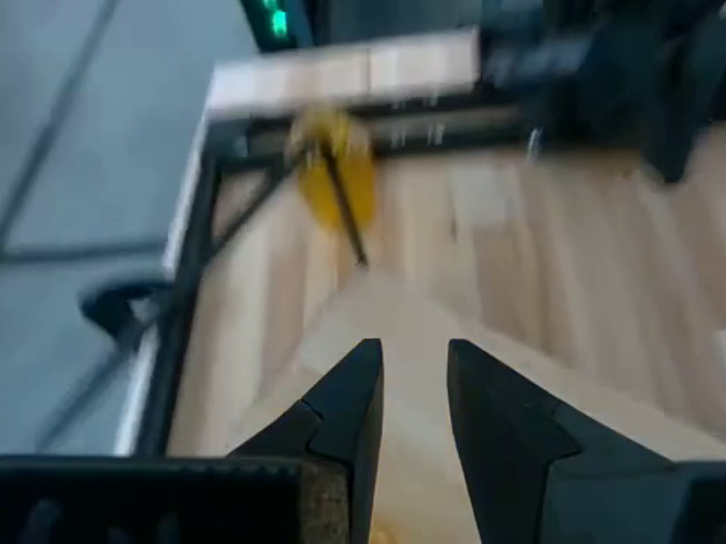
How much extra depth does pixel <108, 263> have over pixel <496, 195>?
about 118.5 centimeters

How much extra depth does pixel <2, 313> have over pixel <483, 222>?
about 116.1 centimeters

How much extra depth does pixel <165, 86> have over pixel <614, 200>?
about 168.7 centimeters

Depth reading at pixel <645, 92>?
about 21.5 centimeters

